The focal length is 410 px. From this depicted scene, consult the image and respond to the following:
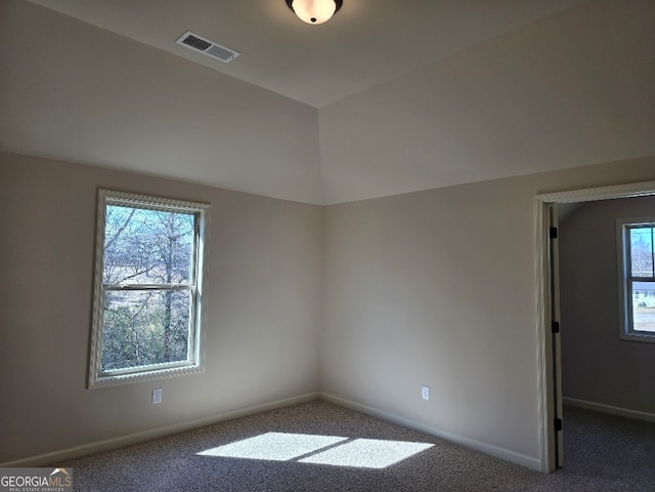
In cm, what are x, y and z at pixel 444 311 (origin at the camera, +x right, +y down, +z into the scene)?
(106, 59, 370)

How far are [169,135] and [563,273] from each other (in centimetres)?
454

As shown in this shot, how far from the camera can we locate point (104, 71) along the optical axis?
107 inches

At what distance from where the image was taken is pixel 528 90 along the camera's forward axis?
2721 millimetres

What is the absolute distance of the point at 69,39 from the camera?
97.7 inches

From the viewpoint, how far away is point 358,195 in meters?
4.48

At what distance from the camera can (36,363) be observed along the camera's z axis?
2949 mm

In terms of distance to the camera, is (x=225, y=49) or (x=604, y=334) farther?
(x=604, y=334)

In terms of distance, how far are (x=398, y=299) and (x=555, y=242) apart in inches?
59.0

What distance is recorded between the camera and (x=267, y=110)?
354 cm

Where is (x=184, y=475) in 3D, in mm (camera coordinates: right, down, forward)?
(-997, 1597, 2857)

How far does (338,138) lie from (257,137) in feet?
2.60

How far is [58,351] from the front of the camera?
3.05 m

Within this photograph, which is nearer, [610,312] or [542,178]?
[542,178]

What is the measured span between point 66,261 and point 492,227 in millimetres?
3389

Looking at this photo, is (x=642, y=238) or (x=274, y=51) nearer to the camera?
(x=274, y=51)

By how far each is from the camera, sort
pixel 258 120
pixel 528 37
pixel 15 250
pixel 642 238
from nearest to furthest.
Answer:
pixel 528 37 → pixel 15 250 → pixel 258 120 → pixel 642 238

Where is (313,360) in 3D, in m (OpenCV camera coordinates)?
(-0.16, 1.34, 4.79)

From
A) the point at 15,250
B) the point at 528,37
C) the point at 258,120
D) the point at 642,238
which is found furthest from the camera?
the point at 642,238

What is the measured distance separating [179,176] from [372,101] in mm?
1831

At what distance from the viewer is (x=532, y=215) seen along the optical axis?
3189 millimetres

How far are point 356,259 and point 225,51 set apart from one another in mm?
2508

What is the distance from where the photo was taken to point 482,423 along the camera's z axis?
3.36m
